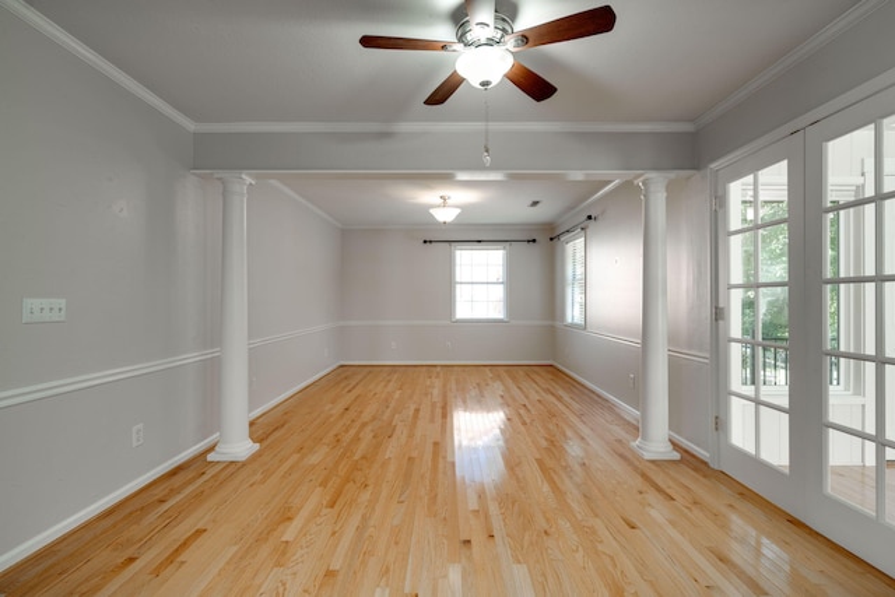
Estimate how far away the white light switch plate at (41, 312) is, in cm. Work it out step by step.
Opposite edges: (22, 311), (66, 311)
True span ≈ 21.7 cm
Apparent span = 66 − 22 = 44 px
Focal length ≈ 400 px
Distance = focal length × true span ÷ apparent span = 400 × 21.7 ÷ 44 = 197.3 cm
